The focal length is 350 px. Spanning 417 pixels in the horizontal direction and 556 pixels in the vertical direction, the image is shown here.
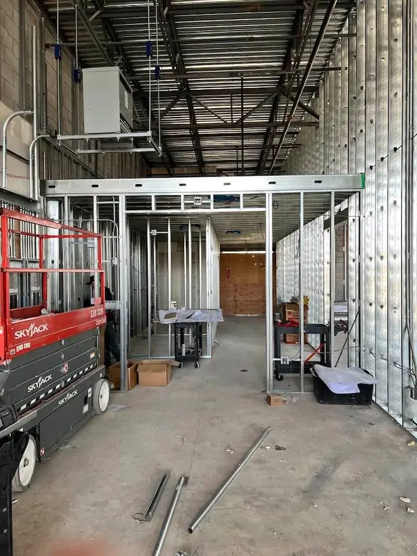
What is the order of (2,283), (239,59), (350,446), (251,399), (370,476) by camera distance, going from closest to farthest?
(2,283) < (370,476) < (350,446) < (251,399) < (239,59)

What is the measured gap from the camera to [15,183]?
15.7ft

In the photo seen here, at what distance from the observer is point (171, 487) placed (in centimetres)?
294

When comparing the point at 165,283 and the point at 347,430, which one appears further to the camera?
the point at 165,283

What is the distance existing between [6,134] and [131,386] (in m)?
3.97

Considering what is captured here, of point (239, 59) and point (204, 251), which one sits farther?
point (204, 251)

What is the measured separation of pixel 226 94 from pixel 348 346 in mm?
6002

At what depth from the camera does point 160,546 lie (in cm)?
226

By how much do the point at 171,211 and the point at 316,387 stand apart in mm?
3438

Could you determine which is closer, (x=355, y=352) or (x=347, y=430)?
(x=347, y=430)

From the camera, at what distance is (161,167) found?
43.4 ft

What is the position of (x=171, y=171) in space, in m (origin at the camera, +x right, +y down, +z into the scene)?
(-1.37, -3.92, 12.84)

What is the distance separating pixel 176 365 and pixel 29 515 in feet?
12.8

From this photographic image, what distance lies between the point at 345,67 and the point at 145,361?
20.5 feet

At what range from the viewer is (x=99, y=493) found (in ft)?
9.41

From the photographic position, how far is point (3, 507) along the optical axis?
1846 mm

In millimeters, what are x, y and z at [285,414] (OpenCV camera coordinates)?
(997, 1759, 4512)

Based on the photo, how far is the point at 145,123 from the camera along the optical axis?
905 centimetres

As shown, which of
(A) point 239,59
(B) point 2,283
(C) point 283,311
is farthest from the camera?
(C) point 283,311

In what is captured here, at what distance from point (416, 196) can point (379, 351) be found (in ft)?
7.02

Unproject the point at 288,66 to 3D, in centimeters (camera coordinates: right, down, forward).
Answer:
(157, -415, 688)

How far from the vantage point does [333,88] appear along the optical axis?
6.82 m

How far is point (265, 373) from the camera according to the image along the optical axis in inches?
252
